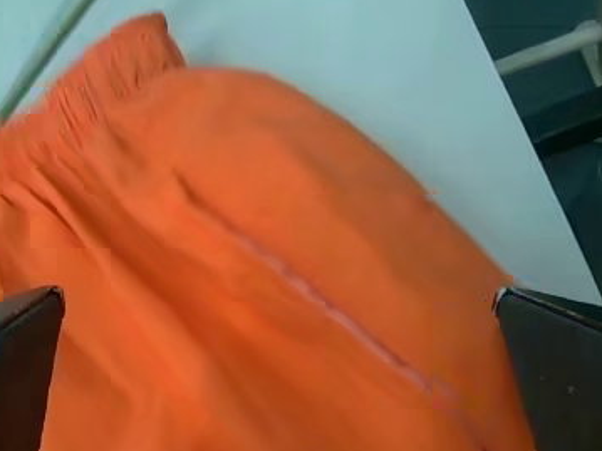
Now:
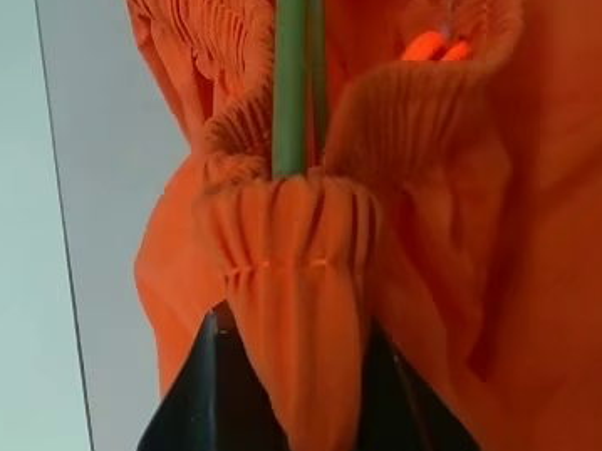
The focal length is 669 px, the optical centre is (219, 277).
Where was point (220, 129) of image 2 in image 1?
moved
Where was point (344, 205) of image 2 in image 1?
moved
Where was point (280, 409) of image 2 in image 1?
moved
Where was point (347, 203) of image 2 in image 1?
moved
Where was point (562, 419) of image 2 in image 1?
out of view
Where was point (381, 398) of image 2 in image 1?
on the gripper
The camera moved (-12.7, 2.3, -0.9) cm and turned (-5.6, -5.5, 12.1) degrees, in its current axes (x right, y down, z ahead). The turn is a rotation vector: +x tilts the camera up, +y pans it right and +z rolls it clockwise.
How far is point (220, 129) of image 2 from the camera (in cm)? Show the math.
Same point in image 1: it moved, so can't triangulate
Estimated depth ≈ 8.5 cm
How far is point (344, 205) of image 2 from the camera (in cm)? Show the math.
Same point in image 1: it moved, so can't triangulate
Estimated depth ≈ 6.6 cm
